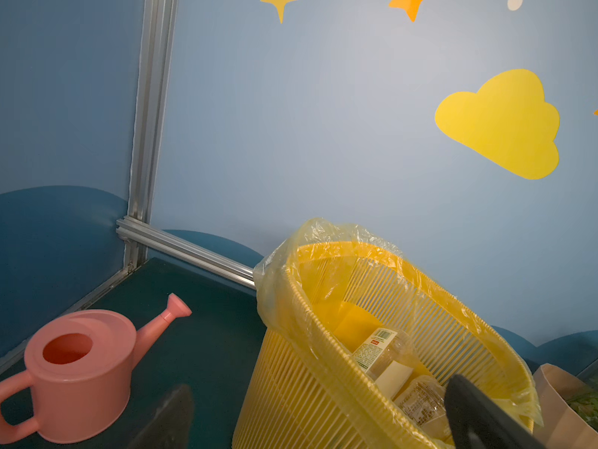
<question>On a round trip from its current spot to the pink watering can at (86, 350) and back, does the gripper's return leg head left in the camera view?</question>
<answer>no</answer>
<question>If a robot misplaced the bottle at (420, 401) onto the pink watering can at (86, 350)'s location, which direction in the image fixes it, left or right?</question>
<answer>right</answer>
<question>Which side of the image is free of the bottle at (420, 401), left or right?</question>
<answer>left</answer>
